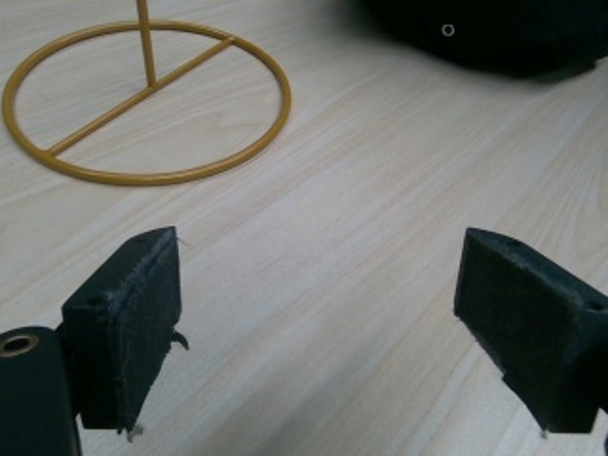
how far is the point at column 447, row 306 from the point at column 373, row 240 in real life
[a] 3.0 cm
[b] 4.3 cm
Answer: [b] 4.3 cm
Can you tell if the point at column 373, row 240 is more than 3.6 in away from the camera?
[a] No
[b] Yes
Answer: [b] Yes
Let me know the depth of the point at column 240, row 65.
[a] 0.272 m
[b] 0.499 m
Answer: [a] 0.272 m
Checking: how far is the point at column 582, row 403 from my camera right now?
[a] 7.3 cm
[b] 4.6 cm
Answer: [a] 7.3 cm
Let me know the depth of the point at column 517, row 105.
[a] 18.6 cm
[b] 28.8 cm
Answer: [b] 28.8 cm
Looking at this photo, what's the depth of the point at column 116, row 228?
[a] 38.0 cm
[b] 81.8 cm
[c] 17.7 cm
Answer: [c] 17.7 cm
